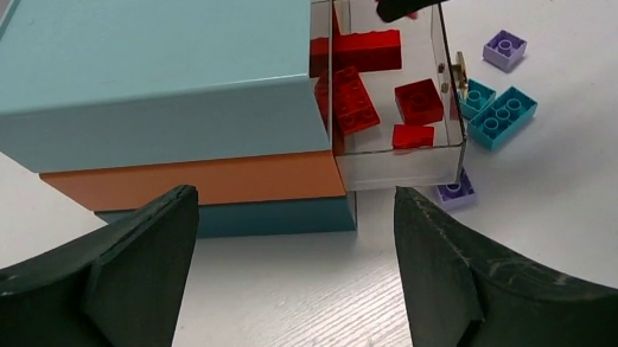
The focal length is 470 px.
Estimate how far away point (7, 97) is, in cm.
28.9
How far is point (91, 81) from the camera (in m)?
0.28
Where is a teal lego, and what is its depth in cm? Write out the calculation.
Pixel: (502, 119)
Opposite edges: (490, 104), (515, 132)
Span in pixels = √((515 − 490)² + (132 − 104)²) = 38 px
Physical span ≈ 3.7 cm
Depth = focal length × physical span ÷ span in pixels = 470 × 3.7 ÷ 38 = 45.8 cm
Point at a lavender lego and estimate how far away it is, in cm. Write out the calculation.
Pixel: (502, 51)
Opposite edges: (495, 65), (513, 35)
Span in pixels = √((513 − 495)² + (65 − 35)²) = 35 px
Physical span ≈ 3.9 cm
Depth = focal length × physical span ÷ span in pixels = 470 × 3.9 ÷ 35 = 52.4 cm
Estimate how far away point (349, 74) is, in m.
0.41
